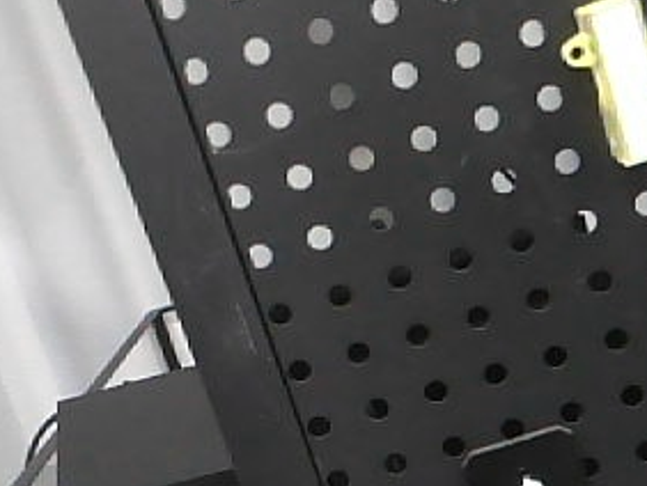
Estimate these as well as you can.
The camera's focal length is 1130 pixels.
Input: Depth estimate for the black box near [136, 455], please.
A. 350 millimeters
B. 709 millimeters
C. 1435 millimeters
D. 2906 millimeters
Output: A
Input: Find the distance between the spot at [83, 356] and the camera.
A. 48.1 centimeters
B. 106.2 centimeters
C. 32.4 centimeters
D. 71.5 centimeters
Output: B
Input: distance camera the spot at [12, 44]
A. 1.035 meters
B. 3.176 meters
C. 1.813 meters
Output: A
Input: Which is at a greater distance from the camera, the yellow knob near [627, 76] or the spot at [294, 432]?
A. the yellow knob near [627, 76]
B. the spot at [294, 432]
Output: B
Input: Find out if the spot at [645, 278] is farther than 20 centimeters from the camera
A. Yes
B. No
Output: A
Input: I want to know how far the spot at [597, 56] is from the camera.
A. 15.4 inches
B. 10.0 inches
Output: B
